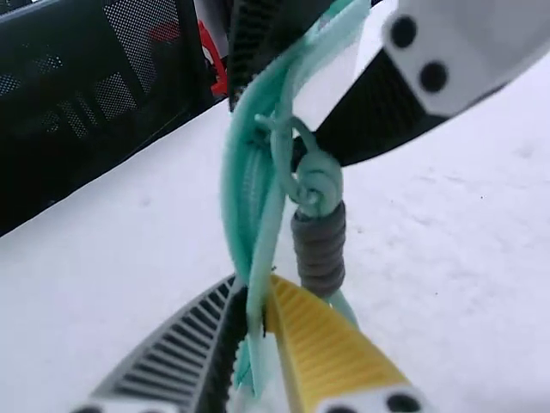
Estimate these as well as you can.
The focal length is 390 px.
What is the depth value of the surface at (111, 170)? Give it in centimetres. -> Approx. 54.6 cm
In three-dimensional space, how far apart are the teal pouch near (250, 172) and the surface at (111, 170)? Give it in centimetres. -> Approx. 48.4 cm
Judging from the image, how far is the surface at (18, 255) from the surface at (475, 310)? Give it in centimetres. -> Approx. 47.5 cm
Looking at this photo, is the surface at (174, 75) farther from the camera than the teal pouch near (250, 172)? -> Yes
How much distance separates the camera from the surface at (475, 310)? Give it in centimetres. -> Approx. 27.0 cm
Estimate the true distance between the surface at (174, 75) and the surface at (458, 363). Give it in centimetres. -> Approx. 59.4 cm
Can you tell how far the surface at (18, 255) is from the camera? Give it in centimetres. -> Approx. 45.3 cm
